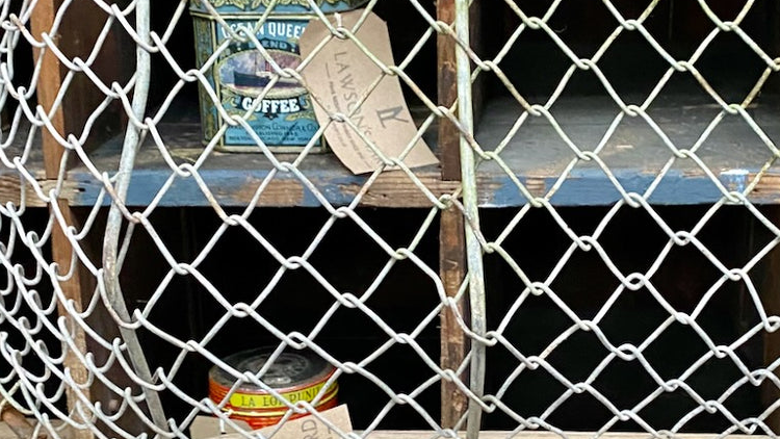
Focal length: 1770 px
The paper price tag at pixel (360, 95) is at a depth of 108.9 cm.
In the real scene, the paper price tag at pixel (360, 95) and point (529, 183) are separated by 12.2 cm, point to point.
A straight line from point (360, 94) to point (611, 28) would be 45.2 cm long.
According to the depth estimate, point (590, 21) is 149.2 cm from the camera.
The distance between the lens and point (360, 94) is 108.9 cm.
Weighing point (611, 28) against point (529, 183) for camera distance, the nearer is point (529, 183).
